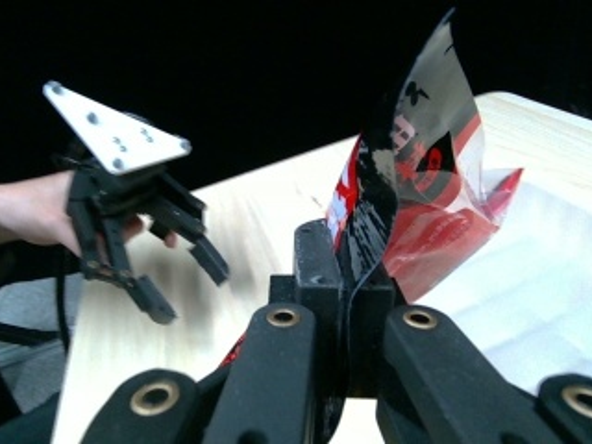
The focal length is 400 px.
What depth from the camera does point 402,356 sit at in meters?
0.06

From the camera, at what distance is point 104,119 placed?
0.26 metres

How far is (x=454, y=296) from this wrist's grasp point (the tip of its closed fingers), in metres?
0.23

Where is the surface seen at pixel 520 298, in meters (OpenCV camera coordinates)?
(0.163, 0.056, 0.293)

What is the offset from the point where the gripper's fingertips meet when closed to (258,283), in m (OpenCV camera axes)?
(-0.041, 0.049, 0.248)

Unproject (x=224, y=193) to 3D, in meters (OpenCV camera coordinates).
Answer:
(-0.090, -0.036, 0.508)

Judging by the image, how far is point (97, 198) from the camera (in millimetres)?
283

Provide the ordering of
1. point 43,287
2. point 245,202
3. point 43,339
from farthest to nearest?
1. point 43,287
2. point 43,339
3. point 245,202

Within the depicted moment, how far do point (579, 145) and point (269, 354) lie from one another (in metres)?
0.51

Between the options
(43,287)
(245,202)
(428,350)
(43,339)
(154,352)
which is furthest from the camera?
(43,287)

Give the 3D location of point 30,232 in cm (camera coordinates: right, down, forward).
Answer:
(-22.7, 0.9, 33.8)

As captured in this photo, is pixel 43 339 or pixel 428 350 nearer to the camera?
pixel 428 350

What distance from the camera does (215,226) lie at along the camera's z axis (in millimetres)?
450

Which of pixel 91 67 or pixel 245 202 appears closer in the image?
pixel 245 202

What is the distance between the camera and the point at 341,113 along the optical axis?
103.0 centimetres

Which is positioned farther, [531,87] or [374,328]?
[531,87]

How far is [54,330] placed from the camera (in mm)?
1266

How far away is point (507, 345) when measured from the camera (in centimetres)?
26.5

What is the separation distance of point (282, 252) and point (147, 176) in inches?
6.01

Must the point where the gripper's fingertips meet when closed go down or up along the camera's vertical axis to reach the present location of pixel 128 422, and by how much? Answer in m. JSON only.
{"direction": "down", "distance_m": 0.019}

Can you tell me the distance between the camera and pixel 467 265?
0.33 metres

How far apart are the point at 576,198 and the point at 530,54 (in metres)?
1.04

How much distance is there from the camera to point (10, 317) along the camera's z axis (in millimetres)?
1357

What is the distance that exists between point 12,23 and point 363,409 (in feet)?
3.16

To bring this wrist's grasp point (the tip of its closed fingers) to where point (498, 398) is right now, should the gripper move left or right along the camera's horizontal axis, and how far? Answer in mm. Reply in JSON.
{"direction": "right", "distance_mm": 20}

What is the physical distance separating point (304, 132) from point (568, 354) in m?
0.85

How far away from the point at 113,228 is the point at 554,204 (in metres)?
0.35
